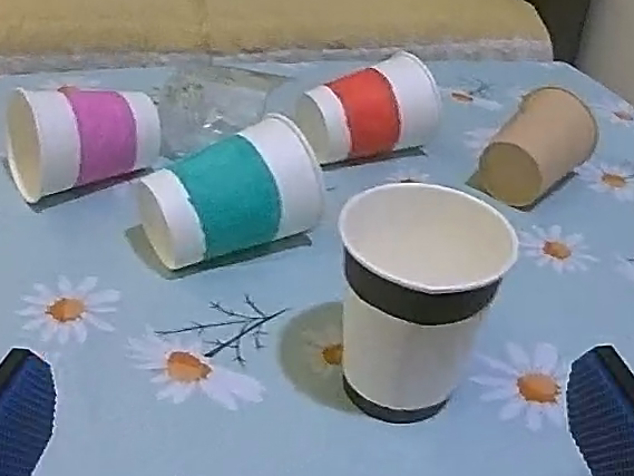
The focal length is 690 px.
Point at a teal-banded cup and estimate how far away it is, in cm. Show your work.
Position in the image: (232, 205)
Edges: (145, 233), (317, 161)
Span in pixels = √((317 − 145)² + (233 − 161)²) = 186 px
Real span ≈ 10.2 cm
Depth = focal length × real span / span in pixels = 690 × 10.2 / 186 = 37.8 cm
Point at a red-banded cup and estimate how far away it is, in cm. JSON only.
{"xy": [368, 109], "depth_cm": 47.9}
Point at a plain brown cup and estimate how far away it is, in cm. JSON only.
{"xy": [540, 146], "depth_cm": 45.3}
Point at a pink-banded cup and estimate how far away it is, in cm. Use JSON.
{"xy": [83, 142], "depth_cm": 40.5}
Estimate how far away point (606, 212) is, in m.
0.475
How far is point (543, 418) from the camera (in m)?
0.300
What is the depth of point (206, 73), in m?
0.467
